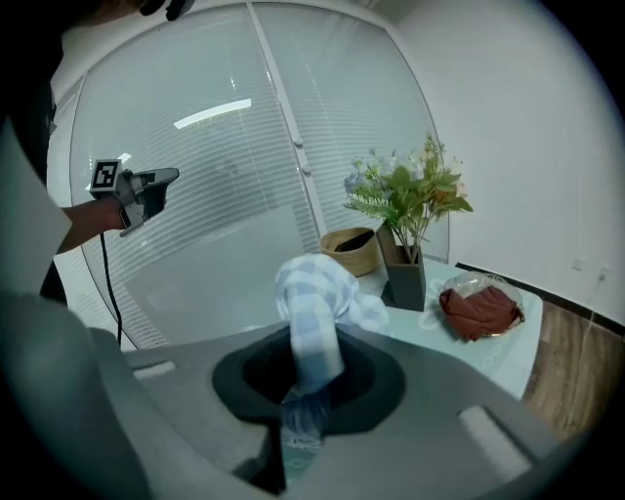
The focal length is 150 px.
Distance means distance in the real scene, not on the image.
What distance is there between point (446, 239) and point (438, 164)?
1.244 meters

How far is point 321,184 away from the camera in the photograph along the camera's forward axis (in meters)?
0.553

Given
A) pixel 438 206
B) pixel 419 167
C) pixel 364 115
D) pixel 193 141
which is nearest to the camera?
pixel 419 167

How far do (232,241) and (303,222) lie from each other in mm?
268

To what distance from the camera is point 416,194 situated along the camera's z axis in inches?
8.63

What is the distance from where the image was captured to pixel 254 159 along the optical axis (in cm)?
46.7

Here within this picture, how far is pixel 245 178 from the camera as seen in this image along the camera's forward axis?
473 millimetres

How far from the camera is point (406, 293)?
0.784 feet

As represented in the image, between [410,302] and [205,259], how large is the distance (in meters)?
0.547

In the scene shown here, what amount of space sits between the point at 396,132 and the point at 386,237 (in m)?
0.809

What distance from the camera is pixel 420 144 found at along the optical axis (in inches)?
28.18

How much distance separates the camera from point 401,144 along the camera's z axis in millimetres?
660

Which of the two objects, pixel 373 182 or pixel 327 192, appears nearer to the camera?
pixel 373 182

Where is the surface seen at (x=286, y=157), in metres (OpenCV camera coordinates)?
(-0.100, -0.338, 0.499)

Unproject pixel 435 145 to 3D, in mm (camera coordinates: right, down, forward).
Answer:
(230, -193, 198)

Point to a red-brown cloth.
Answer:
[478,307]

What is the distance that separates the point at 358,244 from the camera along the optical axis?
0.408m
